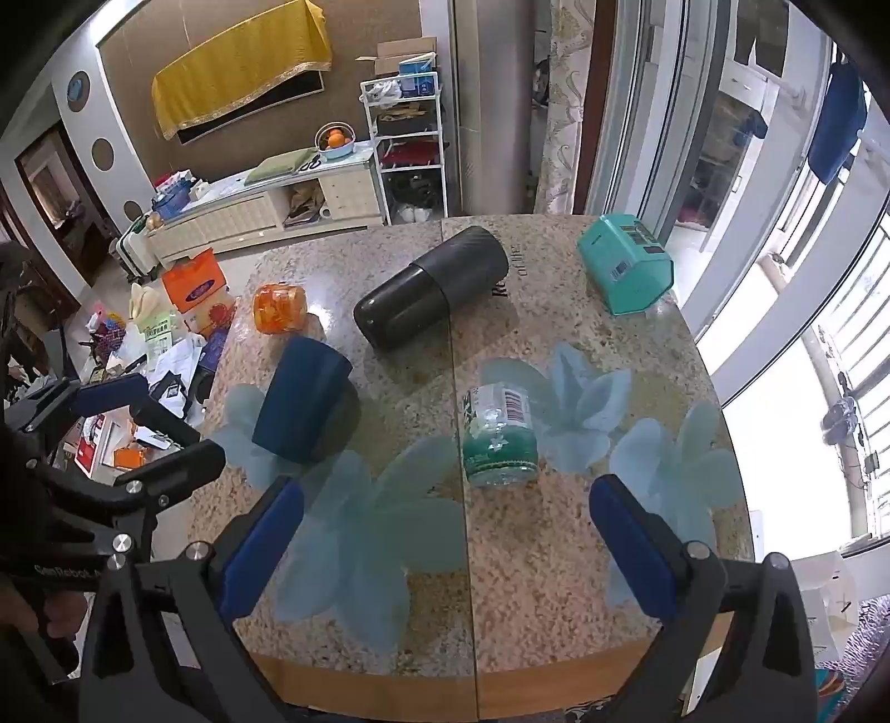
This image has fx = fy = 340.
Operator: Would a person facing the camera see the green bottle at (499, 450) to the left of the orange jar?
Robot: yes
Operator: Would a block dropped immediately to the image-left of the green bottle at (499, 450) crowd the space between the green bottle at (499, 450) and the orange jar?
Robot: yes
